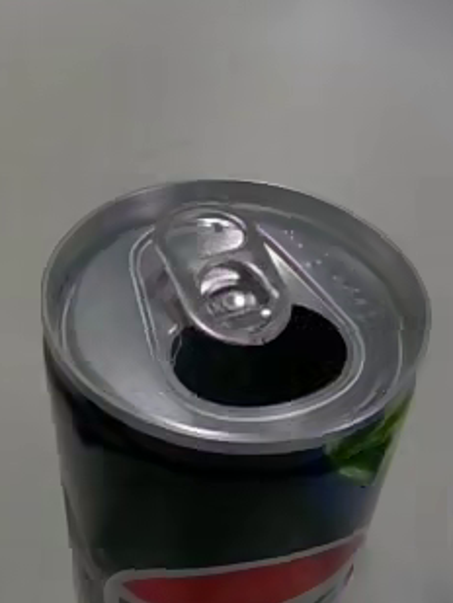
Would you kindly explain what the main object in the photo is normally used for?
It is normally used for holding a drink.
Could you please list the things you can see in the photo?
There is an opened, dark-coloured drink can with a silver top against a plain grey background.
Checking: how far is point [358, 293] from my camera right now?
Around 10.8 centimeters
What's the camera depth reading for the can seen at [231, 457]?
Around 8.8 centimeters
i need the depth for point [286, 274]
Around 10.9 centimeters
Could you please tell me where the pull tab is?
The pull tab is on the lid of the can, next to the opening.
